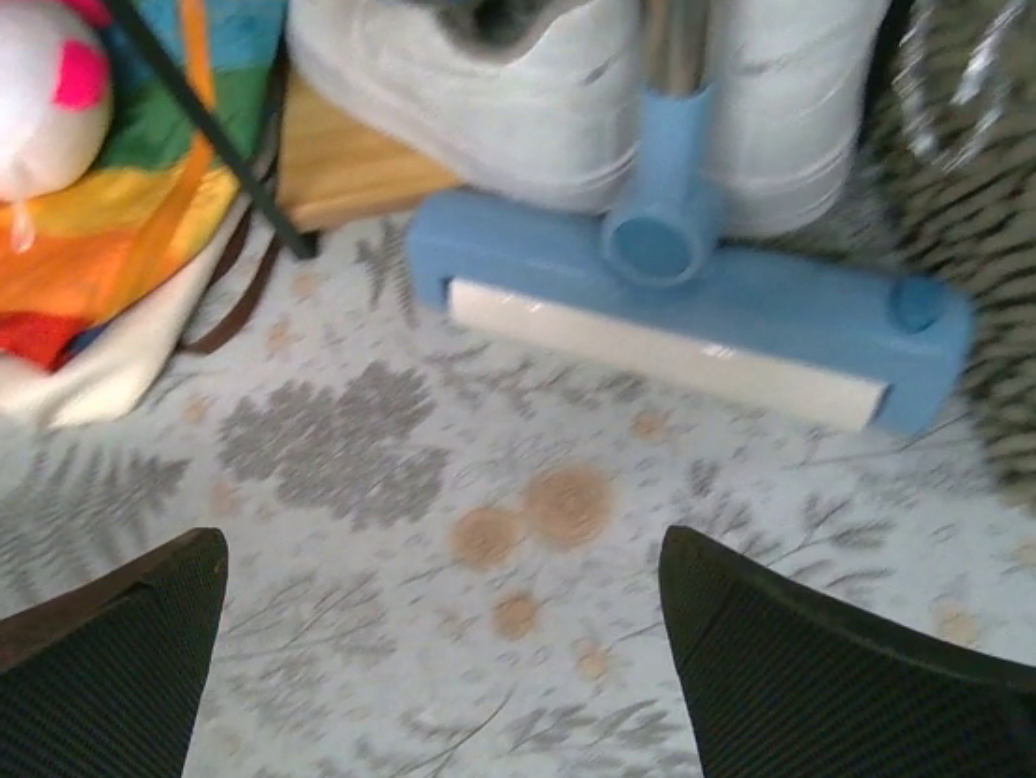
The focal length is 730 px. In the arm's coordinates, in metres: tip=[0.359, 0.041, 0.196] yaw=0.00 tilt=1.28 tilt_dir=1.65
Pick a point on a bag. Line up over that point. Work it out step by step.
Bag: pixel (950, 139)
Spot straight below the gripper: (554, 651)
Error right in the image ≈ 0.171 m
Error up in the image ≈ 0.170 m
Image right, in the arm's axes = (cos(yaw), sin(yaw)) = (cos(0.00), sin(0.00)) = (1.000, 0.000)
Image up, in the arm's axes = (-sin(yaw), cos(yaw)) = (0.000, 1.000)
Move = error right × image right + error up × image up = 0.171 × (1.000, 0.000) + 0.170 × (0.000, 1.000) = (0.171, 0.170) m
Goal = tip + move = (0.359, 0.041) + (0.171, 0.170) = (0.530, 0.211) m
Distance to move = √(0.171² + 0.170²) = 0.241 m
Lined up before the move (within 0.02 m)? 0.241 ≥ 0.02, so no
